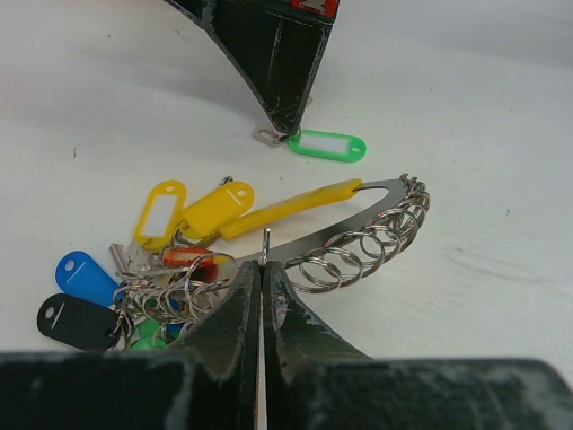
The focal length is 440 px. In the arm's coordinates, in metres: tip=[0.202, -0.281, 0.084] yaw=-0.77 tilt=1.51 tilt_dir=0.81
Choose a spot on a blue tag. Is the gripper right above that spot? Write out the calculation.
Blue tag: pixel (80, 277)
Going straight down, the gripper lands at: (277, 344)
Gap right in the picture ≈ -0.100 m
Gap up in the picture ≈ 0.035 m
Picture right, in the arm's axes = (cos(yaw), sin(yaw)) = (cos(-0.77), sin(-0.77)) = (0.718, -0.696)
Picture up, in the arm's axes = (-sin(yaw), cos(yaw)) = (0.696, 0.718)
Move = gap right * picture right + gap up * picture up = -0.100 * (0.718, -0.696) + 0.035 * (0.696, 0.718) = (-0.047, 0.095) m
Target = tip + move = (0.202, -0.281) + (-0.047, 0.095) = (0.155, -0.186) m
Distance to move = sqrt((-0.047)^2 + 0.095^2) = 0.106 m
Lined up (within 0.02 m)? 0.106 >= 0.02, so no
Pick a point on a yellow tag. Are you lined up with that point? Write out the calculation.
Yellow tag: pixel (156, 228)
Going straight down, the gripper lands at: (277, 344)
Gap right in the picture ≈ -0.066 m
Gap up in the picture ≈ 0.067 m
Picture right, in the arm's axes = (cos(yaw), sin(yaw)) = (cos(-0.77), sin(-0.77)) = (0.718, -0.696)
Picture up, in the arm's axes = (-sin(yaw), cos(yaw)) = (0.696, 0.718)
Move = gap right * picture right + gap up * picture up = -0.066 * (0.718, -0.696) + 0.067 * (0.696, 0.718) = (-0.001, 0.094) m
Target = tip + move = (0.202, -0.281) + (-0.001, 0.094) = (0.201, -0.187) m
Distance to move = sqrt((-0.001)^2 + 0.094^2) = 0.094 m
Lined up (within 0.02 m)? 0.094 >= 0.02, so no
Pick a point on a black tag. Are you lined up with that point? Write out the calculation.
Black tag: pixel (71, 321)
Going straight down, the gripper lands at: (277, 344)
Gap right in the picture ≈ -0.099 m
Gap up in the picture ≈ 0.011 m
Picture right, in the arm's axes = (cos(yaw), sin(yaw)) = (cos(-0.77), sin(-0.77)) = (0.718, -0.696)
Picture up, in the arm's axes = (-sin(yaw), cos(yaw)) = (0.696, 0.718)
Move = gap right * picture right + gap up * picture up = -0.099 * (0.718, -0.696) + 0.011 * (0.696, 0.718) = (-0.063, 0.077) m
Target = tip + move = (0.202, -0.281) + (-0.063, 0.077) = (0.139, -0.204) m
Distance to move = sqrt((-0.063)^2 + 0.077^2) = 0.099 m
Lined up (within 0.02 m)? 0.099 >= 0.02, so no
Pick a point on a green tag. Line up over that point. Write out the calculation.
Green tag: pixel (342, 147)
Going straight down, the gripper lands at: (277, 344)
Gap right in the picture ≈ 0.044 m
Gap up in the picture ≈ 0.122 m
Picture right, in the arm's axes = (cos(yaw), sin(yaw)) = (cos(-0.77), sin(-0.77)) = (0.718, -0.696)
Picture up, in the arm's axes = (-sin(yaw), cos(yaw)) = (0.696, 0.718)
Move = gap right * picture right + gap up * picture up = 0.044 * (0.718, -0.696) + 0.122 * (0.696, 0.718) = (0.117, 0.057) m
Target = tip + move = (0.202, -0.281) + (0.117, 0.057) = (0.319, -0.224) m
Distance to move = sqrt(0.117^2 + 0.057^2) = 0.130 m
Lined up already (within 0.02 m)? 0.130 >= 0.02, so no
